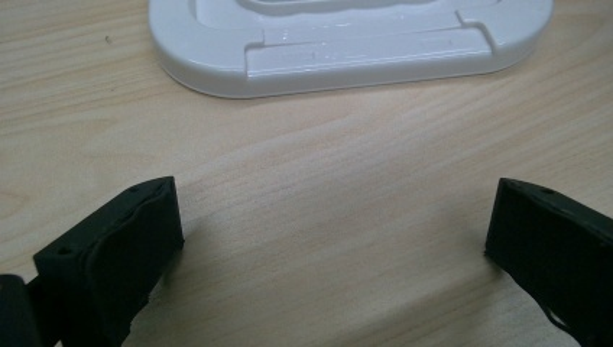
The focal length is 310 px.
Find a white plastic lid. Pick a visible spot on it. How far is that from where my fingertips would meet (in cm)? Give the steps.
Where the fingertips would meet: pixel (334, 191), depth ≈ 11.2 cm
White plastic lid: pixel (246, 48), depth ≈ 11.6 cm
Forward = object depth - fingertip depth = 11.6 - 11.2 = 0.4 cm
Right of the fingertips ≈ -3.2 cm
Down from the fingertips ≈ -5.3 cm
Total distance = √(forward² + right² + down²) = √(0.4² + (-3.2)² + (-5.3)²) = 6.2 cm
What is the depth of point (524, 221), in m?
0.07
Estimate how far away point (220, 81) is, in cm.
11.4
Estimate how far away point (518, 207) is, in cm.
7.2
